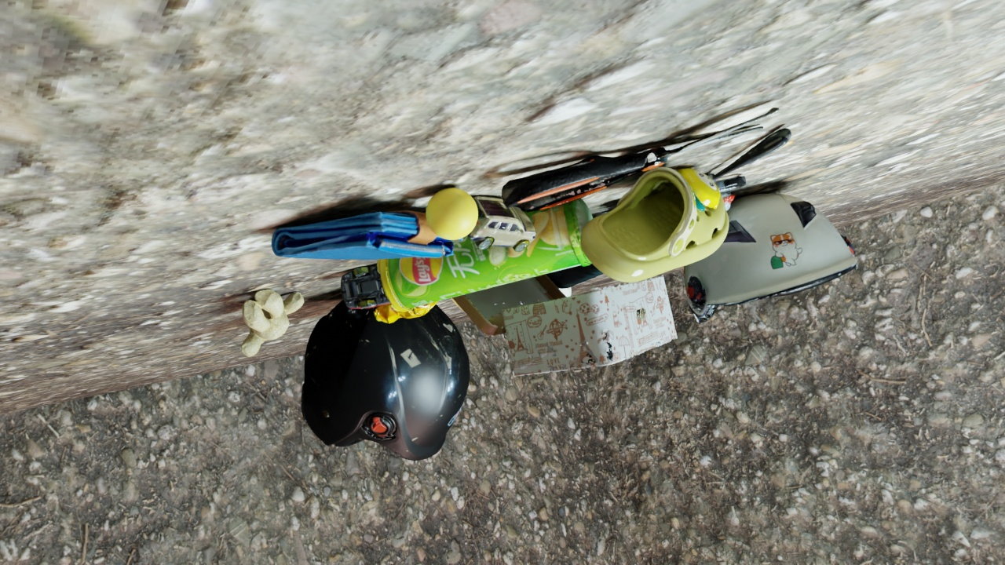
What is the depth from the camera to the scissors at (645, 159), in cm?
58.4
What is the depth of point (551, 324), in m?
0.773
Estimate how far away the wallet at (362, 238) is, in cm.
59.3
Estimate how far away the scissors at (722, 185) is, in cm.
85.2
